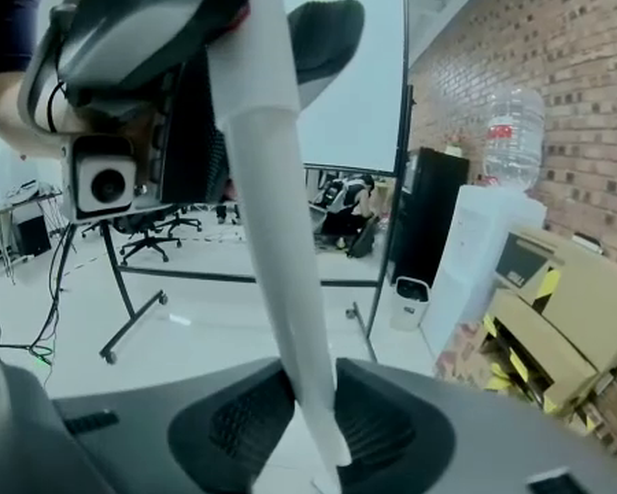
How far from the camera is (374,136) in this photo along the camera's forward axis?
1.974 ft

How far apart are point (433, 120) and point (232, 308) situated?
2.428 meters

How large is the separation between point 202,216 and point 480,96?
3.645m

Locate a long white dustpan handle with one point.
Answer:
(277, 179)

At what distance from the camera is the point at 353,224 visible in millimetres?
2254

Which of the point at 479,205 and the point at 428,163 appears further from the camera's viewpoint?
the point at 428,163

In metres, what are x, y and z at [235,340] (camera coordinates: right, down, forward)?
(-0.399, 0.505, 1.021)

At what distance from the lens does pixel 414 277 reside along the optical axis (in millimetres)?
1482

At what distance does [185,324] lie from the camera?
3.496 ft

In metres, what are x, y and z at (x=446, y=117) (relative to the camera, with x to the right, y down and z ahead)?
(1.213, -1.167, 1.453)

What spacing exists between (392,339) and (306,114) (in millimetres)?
1143

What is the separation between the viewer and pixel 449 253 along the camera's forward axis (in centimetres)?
90.0

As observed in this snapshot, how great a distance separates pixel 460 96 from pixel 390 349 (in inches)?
76.58

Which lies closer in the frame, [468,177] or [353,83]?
[353,83]

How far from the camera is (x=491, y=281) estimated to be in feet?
2.076

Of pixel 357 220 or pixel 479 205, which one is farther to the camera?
pixel 357 220

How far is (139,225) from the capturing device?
1542 millimetres

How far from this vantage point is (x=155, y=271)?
2.588ft
